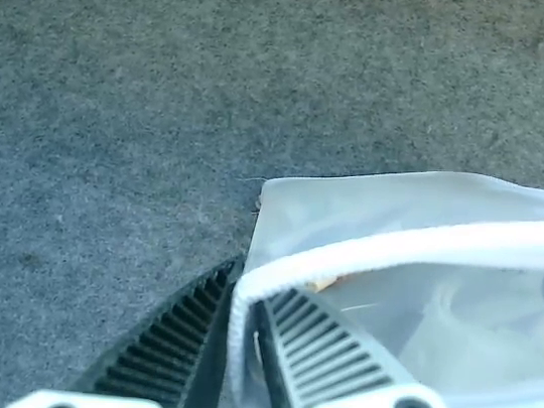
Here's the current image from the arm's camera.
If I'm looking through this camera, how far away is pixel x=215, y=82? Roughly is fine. ~30 centimetres
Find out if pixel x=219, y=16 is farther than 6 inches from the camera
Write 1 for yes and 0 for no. 1
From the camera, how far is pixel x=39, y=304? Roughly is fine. ~25 centimetres
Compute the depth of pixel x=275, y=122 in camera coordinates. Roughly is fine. ~29 centimetres
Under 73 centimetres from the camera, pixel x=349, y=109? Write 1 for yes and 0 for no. 1
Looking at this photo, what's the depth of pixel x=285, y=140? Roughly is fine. ~29 centimetres
